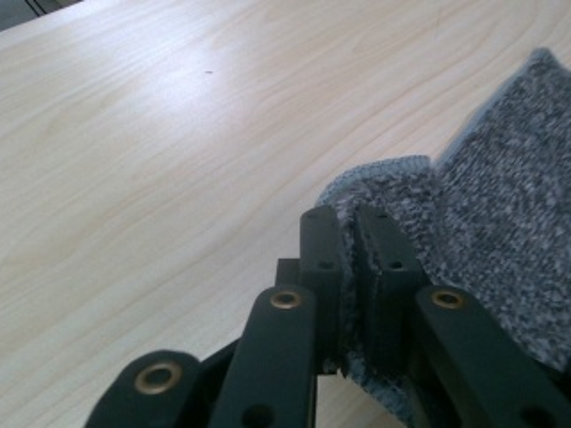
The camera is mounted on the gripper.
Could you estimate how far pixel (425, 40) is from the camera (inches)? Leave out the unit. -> 10.6
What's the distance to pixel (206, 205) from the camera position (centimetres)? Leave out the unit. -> 19.8
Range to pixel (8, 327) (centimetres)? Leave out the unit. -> 16.8
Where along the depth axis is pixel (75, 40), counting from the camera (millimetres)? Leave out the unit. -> 271
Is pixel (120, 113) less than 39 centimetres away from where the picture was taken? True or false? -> true
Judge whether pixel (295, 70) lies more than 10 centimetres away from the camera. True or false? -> true
